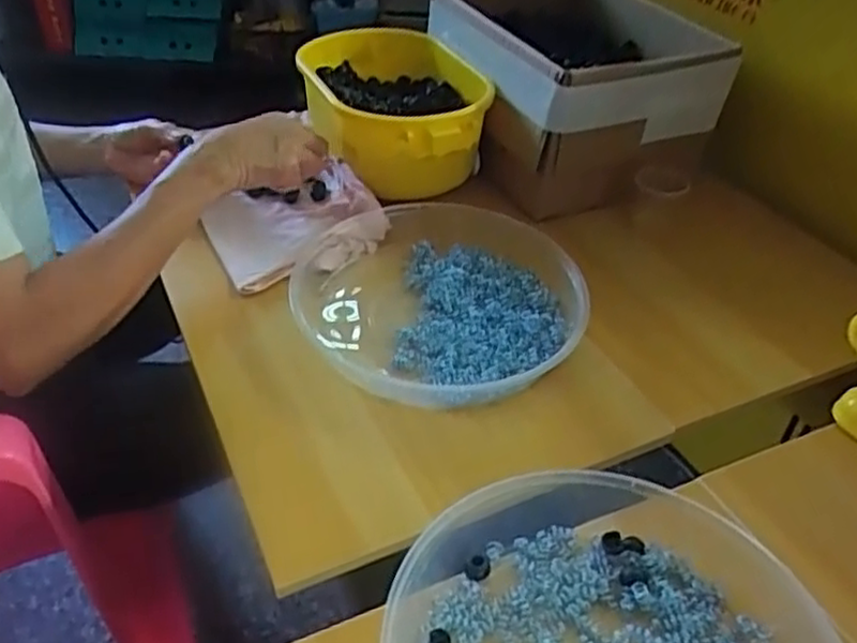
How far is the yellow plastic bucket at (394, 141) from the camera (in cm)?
82.9
